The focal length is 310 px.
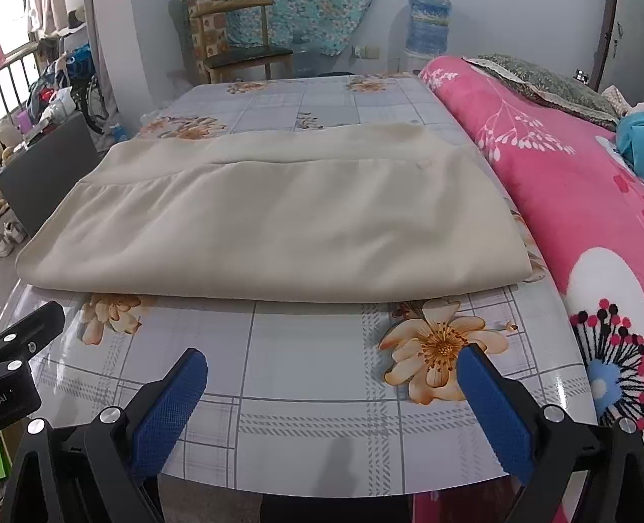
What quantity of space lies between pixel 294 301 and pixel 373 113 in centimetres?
39.4

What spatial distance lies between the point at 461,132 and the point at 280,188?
0.318 meters

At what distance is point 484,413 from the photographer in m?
0.080

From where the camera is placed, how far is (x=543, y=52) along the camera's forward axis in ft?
4.545

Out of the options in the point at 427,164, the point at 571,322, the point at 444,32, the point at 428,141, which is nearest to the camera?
the point at 571,322

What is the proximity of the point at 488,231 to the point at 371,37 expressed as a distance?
1973 millimetres

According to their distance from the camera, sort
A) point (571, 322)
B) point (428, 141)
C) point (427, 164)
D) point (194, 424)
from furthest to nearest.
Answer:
point (428, 141)
point (427, 164)
point (571, 322)
point (194, 424)

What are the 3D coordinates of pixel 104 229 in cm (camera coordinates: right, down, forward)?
(-22.5, -3.4, 26.4)

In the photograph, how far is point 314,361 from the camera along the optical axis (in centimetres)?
20.0

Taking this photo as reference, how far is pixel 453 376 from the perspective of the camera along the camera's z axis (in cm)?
18.6

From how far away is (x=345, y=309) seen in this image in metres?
0.228

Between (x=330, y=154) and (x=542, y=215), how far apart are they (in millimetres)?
239

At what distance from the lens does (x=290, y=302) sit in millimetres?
233

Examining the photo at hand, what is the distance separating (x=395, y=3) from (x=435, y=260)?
6.621 ft

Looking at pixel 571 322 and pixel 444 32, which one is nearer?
pixel 571 322

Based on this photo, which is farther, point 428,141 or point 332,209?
point 428,141

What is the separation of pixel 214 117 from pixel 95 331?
43.3 centimetres

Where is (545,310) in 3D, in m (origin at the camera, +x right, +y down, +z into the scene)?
(0.176, 0.038, 0.197)

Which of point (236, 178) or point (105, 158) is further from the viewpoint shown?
point (105, 158)

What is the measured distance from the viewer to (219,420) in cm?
17.2

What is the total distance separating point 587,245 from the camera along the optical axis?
8.69 inches

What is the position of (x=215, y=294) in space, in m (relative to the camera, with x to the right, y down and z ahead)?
(-0.079, 0.024, 0.220)

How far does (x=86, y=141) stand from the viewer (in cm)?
112.3
